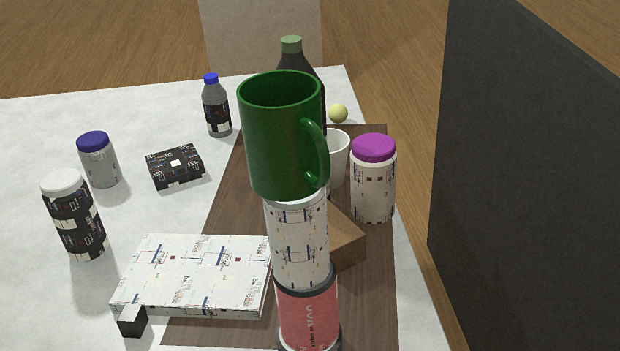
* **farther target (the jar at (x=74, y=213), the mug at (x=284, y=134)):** The jar
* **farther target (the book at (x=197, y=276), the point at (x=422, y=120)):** The point at (x=422, y=120)
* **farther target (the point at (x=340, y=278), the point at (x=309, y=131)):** The point at (x=340, y=278)
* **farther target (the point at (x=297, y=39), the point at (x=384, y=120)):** The point at (x=384, y=120)
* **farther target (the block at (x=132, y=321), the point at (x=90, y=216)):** The point at (x=90, y=216)
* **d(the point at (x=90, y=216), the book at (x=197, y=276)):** 198 mm
